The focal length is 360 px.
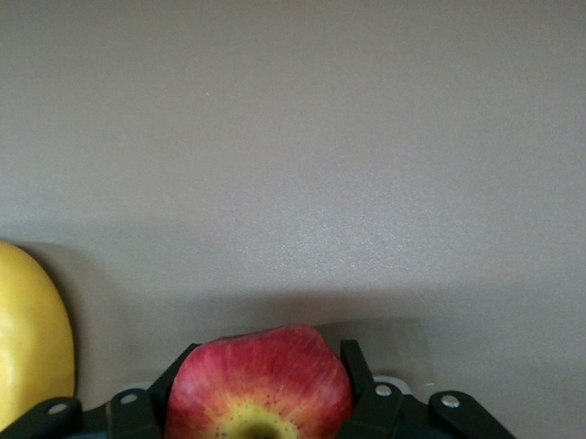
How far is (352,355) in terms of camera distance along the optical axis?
0.460 feet

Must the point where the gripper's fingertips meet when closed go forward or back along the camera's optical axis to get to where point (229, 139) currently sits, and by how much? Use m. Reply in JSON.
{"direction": "forward", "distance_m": 0.019}

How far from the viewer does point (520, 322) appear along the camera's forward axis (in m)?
0.16

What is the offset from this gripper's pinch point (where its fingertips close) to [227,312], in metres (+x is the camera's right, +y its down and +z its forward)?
(-0.023, -0.019, 0.007)

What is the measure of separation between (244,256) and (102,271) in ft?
0.24

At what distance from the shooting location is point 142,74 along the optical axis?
193 mm

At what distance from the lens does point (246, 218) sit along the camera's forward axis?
0.580 ft

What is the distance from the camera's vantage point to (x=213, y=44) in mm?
191

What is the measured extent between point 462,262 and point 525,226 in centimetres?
3.4

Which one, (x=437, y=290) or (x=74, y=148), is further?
(x=74, y=148)

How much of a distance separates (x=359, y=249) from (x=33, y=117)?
0.631 feet

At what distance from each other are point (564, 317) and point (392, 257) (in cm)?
7.9

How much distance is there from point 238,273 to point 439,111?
12.7 cm

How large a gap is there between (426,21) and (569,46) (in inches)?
2.74

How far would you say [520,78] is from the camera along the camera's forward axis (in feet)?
0.57

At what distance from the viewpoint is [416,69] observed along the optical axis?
179 millimetres

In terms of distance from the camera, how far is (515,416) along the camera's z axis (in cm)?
15.4

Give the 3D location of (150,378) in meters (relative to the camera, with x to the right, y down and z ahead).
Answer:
(-0.071, 0.076, 0.172)

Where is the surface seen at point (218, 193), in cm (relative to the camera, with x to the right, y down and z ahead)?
(-3.9, -1.5, 18.0)

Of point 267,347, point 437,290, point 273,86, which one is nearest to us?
point 267,347

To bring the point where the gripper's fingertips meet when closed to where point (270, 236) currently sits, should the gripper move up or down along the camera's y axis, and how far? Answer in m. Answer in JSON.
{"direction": "up", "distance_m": 0.056}

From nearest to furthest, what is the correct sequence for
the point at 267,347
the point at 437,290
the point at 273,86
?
the point at 267,347 → the point at 437,290 → the point at 273,86

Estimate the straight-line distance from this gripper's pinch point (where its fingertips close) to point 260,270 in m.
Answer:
0.04

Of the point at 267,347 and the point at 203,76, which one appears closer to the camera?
the point at 267,347

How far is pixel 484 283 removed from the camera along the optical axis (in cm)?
16.2

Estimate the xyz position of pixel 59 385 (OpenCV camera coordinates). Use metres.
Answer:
(-0.109, 0.075, 0.162)

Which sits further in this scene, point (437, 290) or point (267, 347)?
point (437, 290)
